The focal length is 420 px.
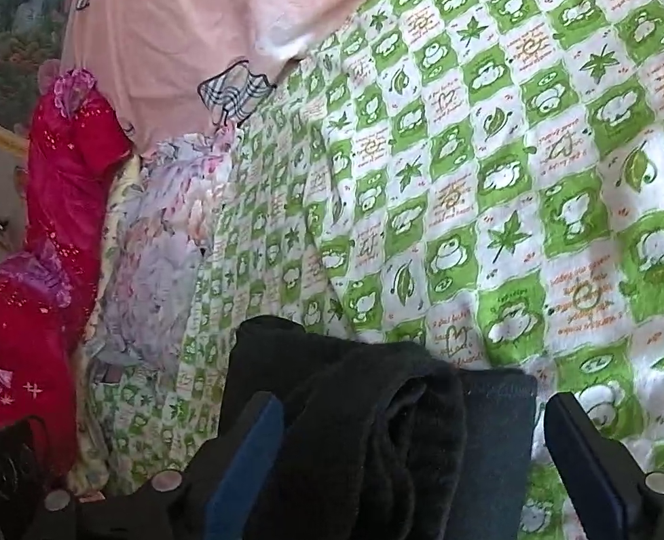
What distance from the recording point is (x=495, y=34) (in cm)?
26.7

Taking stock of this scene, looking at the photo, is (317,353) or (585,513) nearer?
(585,513)

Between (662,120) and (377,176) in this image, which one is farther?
(377,176)

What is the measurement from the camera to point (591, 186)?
17.7cm

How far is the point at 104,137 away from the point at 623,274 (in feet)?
2.66

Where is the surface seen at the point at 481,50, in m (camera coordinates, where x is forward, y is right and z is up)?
(0.276, 0.108, 0.172)

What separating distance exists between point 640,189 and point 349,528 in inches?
7.47

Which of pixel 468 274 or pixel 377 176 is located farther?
pixel 377 176

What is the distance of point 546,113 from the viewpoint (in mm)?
221

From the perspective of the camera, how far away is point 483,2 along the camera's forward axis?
0.908 feet

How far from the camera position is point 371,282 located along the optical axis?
0.30 meters

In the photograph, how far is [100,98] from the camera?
2.117 ft

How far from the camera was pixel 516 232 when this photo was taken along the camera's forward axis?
20.8 cm

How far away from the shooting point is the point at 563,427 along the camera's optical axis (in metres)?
0.09

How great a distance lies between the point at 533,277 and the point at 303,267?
24.4 cm

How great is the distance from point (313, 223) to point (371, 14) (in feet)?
0.75

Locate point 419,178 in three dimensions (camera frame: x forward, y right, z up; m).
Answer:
(0.299, 0.063, 0.068)
